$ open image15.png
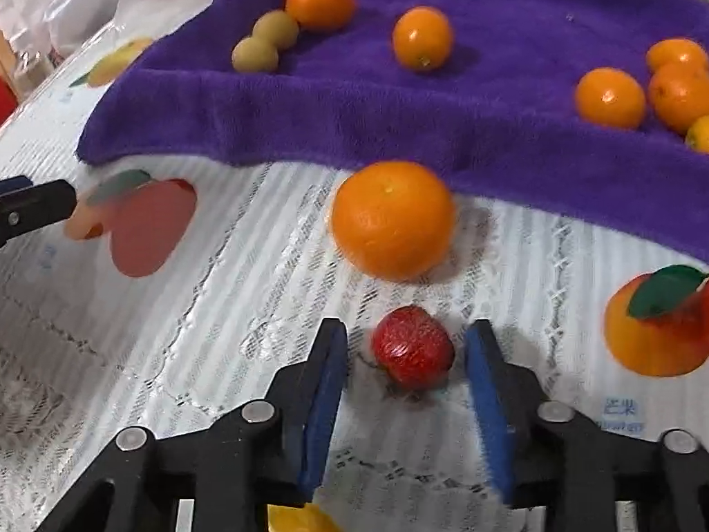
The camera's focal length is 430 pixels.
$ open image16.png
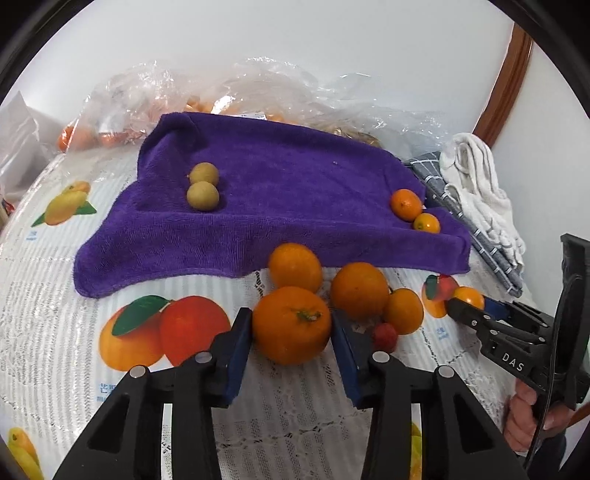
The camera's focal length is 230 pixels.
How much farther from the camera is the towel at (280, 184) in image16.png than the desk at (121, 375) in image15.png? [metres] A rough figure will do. 0.10m
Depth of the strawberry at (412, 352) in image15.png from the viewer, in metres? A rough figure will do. 0.11m
